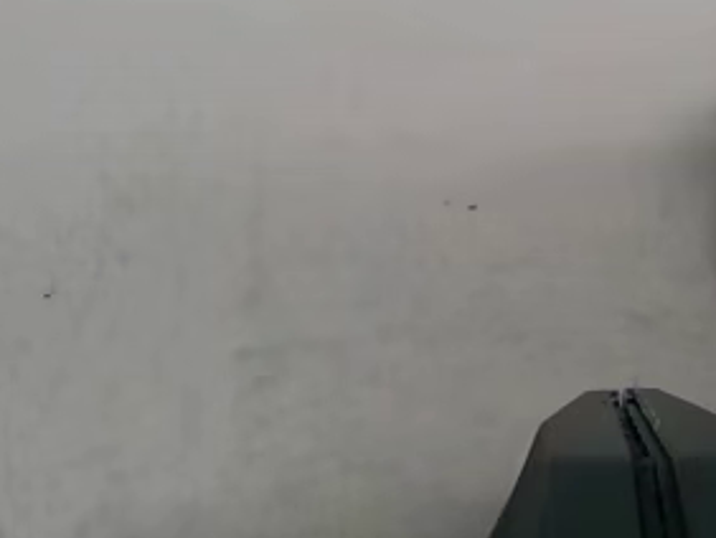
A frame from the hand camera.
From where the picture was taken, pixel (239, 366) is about 180 millimetres away.
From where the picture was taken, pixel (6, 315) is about 196 millimetres away.
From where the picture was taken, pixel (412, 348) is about 178 millimetres away.
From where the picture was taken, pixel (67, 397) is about 179 millimetres away.
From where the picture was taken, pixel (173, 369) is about 181 millimetres away.
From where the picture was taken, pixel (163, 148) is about 233 millimetres away.
